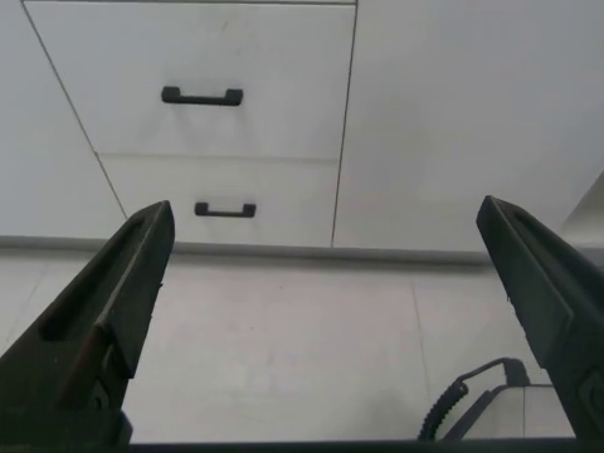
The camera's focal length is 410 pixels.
pixel (103,190) z-depth = 68.1 centimetres
pixel (149,97) z-depth = 54.0 centimetres
pixel (291,344) z-depth = 75.6 centimetres
pixel (102,89) z-depth = 53.1 centimetres
pixel (542,49) z-depth = 48.2 centimetres
